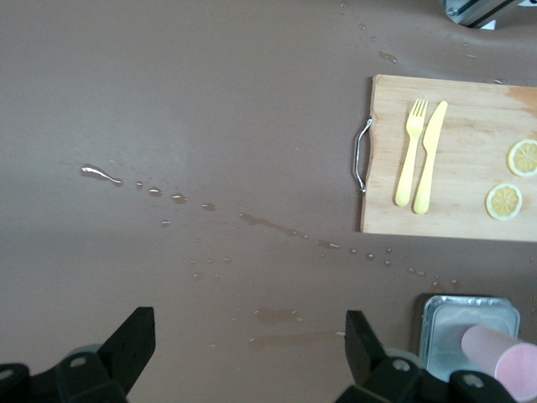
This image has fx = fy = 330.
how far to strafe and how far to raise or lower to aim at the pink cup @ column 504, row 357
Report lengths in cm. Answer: right 31, then down 16
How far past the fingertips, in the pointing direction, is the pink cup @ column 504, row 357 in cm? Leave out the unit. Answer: 24
